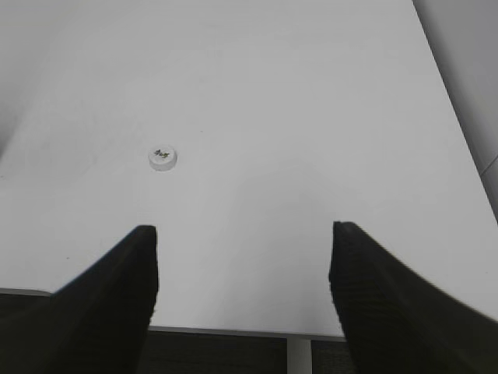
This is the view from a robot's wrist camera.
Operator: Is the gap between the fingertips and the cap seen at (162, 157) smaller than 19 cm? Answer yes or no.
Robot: no
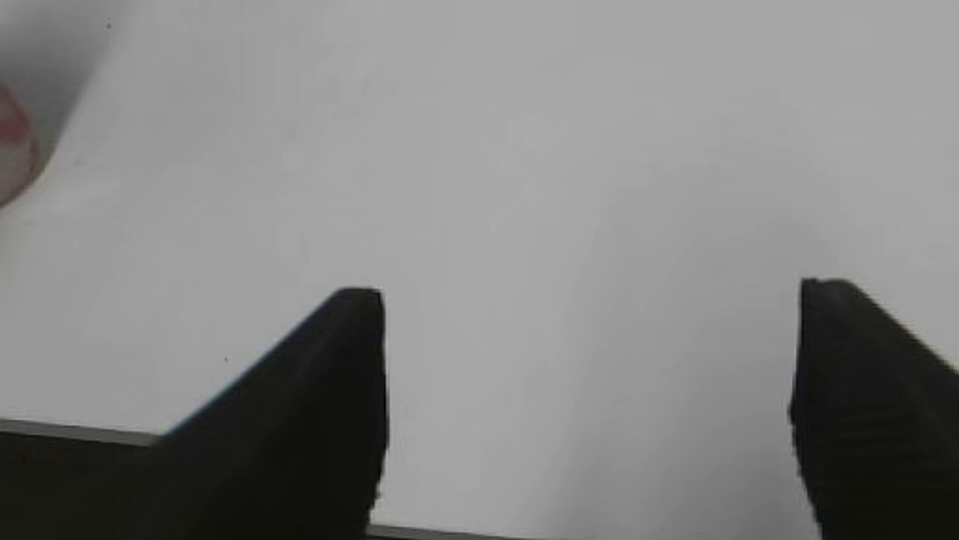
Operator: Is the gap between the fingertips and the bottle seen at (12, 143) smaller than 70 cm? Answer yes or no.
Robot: yes
